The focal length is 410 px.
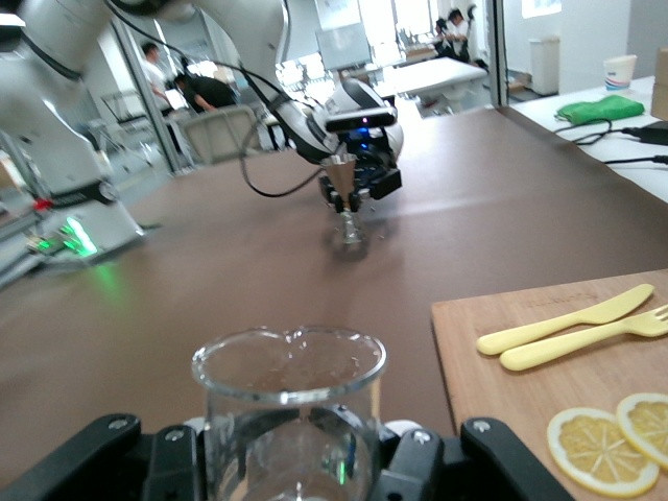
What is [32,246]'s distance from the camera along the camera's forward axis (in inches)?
32.35

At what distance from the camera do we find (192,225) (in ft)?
2.959

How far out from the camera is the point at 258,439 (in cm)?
12.8

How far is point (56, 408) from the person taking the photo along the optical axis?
1.434 ft

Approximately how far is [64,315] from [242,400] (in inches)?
25.96

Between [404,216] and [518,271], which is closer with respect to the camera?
[518,271]

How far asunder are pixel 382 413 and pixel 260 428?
8.63 inches

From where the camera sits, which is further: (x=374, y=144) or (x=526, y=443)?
(x=374, y=144)

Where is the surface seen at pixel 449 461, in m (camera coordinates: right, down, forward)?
(0.030, 0.057, 0.108)

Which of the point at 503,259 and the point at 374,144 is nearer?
the point at 503,259

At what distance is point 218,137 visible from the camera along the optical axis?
236.1cm

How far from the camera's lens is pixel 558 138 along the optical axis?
2.841 ft

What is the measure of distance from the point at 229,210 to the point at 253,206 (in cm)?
6.0

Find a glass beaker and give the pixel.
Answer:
(287, 402)

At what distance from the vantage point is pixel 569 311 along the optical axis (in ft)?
1.187

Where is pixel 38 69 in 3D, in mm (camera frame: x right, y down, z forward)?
(-523, -321, 701)

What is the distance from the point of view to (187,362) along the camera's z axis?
45.8 centimetres

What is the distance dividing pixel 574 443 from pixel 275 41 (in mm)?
689
